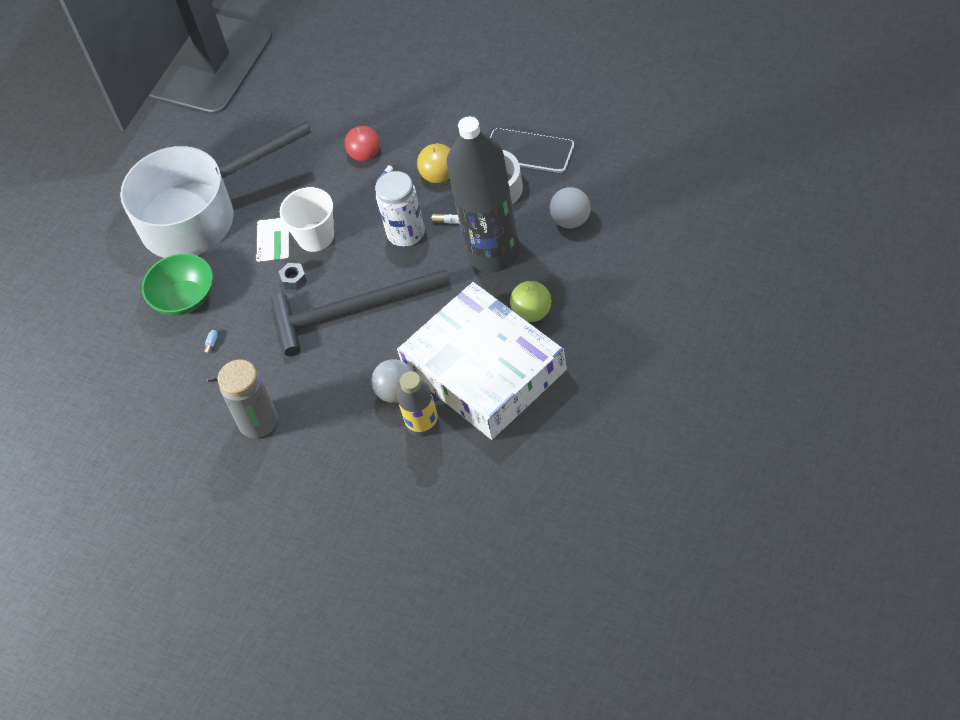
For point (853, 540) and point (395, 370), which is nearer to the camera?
point (853, 540)

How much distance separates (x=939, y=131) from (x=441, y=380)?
0.938 metres

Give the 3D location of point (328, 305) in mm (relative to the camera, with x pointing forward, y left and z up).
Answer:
(2566, 243, 88)

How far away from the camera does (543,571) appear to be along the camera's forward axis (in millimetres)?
2291

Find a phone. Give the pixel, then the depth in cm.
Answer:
[535,149], 271.3 cm

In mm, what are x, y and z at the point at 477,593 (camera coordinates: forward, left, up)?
(2285, 4, -334)

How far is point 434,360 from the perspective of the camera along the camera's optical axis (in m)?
2.441

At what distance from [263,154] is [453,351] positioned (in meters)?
0.506

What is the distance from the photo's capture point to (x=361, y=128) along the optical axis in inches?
107.35

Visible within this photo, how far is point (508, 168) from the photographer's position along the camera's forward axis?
2.687 m

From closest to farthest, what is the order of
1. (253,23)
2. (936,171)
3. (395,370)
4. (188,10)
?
(395,370), (936,171), (188,10), (253,23)

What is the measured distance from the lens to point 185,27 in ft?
9.243

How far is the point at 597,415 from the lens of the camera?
242.1cm

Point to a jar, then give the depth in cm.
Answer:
(247, 398), 237.7 cm

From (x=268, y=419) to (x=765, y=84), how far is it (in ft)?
3.385

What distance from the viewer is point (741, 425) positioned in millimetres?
2381

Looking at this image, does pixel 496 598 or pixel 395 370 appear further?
pixel 395 370

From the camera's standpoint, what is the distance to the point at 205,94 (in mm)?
2878

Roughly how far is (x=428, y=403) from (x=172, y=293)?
0.537 meters
